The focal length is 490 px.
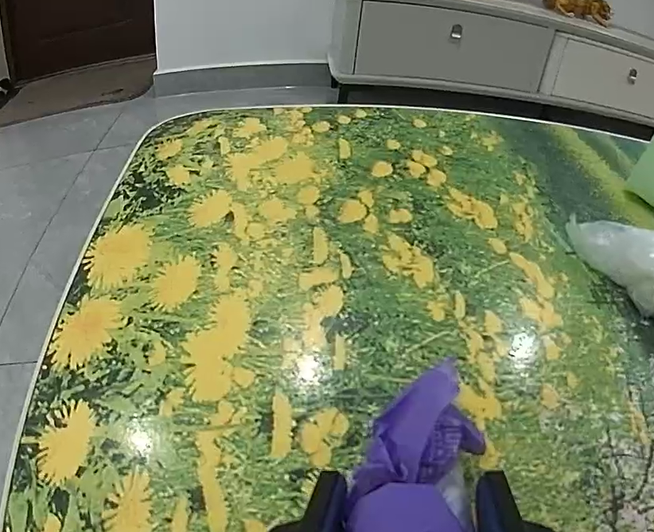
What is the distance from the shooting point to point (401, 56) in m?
1.310

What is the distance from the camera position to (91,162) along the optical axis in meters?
1.261

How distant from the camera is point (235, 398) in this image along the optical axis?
148 mm

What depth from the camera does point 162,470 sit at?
0.422 ft

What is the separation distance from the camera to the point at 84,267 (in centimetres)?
19.8

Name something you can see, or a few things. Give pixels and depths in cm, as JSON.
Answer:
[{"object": "shared table", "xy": [118, 265], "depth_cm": 19.8}, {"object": "flower-print table", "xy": [230, 265], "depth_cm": 19.6}]

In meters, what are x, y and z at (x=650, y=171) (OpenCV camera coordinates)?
(0.181, -0.063, 0.234)

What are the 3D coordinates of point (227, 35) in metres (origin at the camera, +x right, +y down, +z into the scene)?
(-0.363, -0.793, 1.524)

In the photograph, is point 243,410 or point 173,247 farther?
point 173,247

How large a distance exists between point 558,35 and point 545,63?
10.3cm

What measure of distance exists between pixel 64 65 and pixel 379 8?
164.6cm

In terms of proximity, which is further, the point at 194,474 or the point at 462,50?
the point at 462,50

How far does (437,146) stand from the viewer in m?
0.279

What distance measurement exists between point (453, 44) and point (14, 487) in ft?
4.714

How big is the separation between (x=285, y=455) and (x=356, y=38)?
1333 millimetres

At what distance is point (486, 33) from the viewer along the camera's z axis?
4.144 feet

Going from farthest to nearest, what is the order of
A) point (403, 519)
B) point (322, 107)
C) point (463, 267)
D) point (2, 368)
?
1. point (2, 368)
2. point (322, 107)
3. point (463, 267)
4. point (403, 519)

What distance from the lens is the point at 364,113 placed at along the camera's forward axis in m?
0.313
